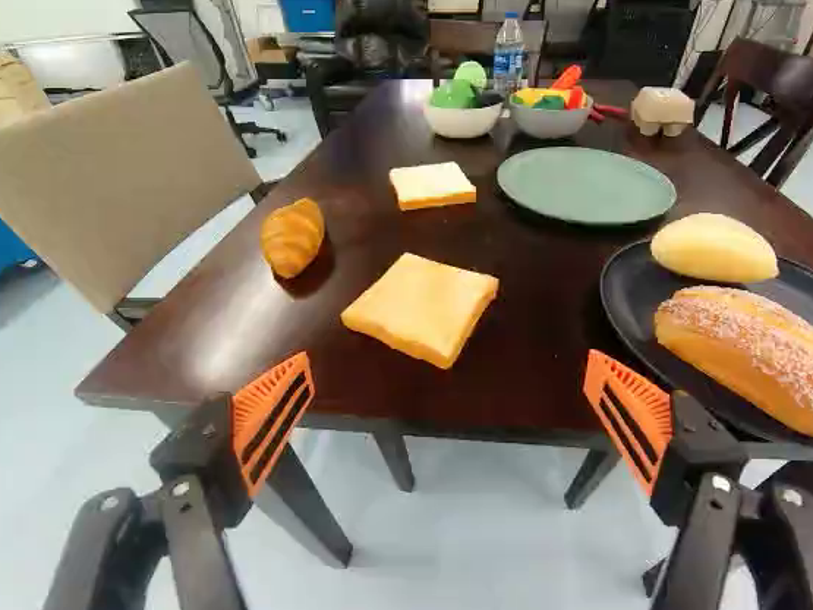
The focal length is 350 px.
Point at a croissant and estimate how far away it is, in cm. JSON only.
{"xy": [293, 239], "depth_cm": 37.8}
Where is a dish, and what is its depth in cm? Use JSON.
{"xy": [627, 305], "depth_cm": 33.8}
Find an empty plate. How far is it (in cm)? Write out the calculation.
Pixel: (585, 185)
Edge pixels: (496, 174), (676, 200)
Apparent span = sqrt((676 - 496)^2 + (200 - 174)^2) = 182 px
Real span ≈ 25.5 cm
Distance = focal length * real span / apparent span = 350 * 25.5 / 182 = 49.0 cm
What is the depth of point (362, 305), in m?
0.321
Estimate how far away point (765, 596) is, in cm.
9.3
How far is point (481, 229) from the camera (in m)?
0.454
